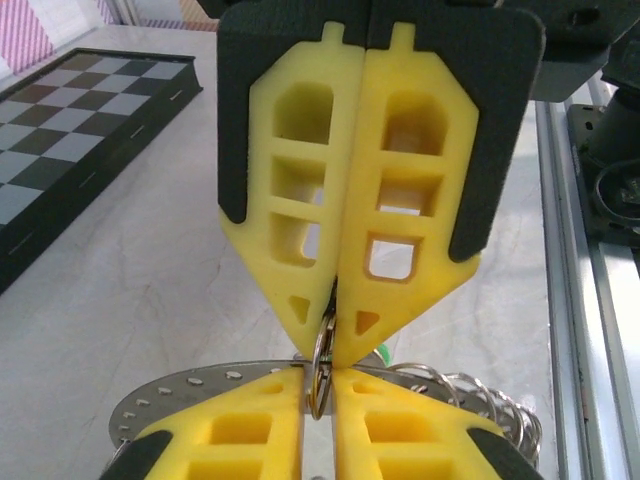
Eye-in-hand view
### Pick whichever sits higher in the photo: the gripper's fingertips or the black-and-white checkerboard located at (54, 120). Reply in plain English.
In the photo, the black-and-white checkerboard located at (54, 120) appears higher than the gripper's fingertips.

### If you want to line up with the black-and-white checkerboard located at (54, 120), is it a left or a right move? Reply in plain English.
Left, that's it.

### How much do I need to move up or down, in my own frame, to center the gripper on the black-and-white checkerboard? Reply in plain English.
1.0 cm up relative to the gripper axis.

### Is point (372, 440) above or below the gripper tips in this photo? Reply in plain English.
Point (372, 440) appears below the gripper tips in the photo.

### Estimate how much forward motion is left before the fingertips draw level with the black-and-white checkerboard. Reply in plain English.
33.9 cm along the approach axis.

